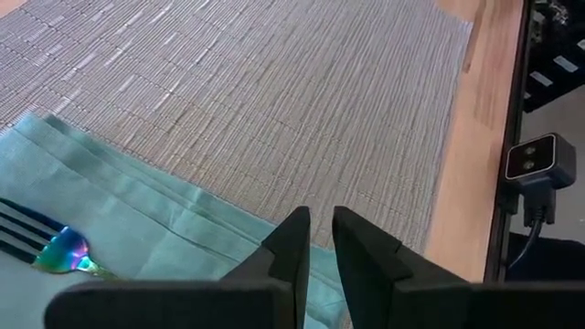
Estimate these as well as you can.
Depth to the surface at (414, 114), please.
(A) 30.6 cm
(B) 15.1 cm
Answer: A
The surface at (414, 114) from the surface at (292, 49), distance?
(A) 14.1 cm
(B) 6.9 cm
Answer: A
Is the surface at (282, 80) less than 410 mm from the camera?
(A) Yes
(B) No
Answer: A
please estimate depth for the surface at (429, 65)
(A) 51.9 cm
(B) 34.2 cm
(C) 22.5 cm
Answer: B
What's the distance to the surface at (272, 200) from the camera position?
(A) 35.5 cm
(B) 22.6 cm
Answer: B
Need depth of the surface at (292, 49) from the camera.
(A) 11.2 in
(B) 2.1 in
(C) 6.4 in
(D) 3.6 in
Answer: A
